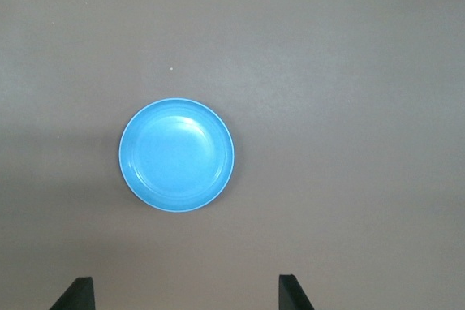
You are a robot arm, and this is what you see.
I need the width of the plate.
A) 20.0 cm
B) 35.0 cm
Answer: A
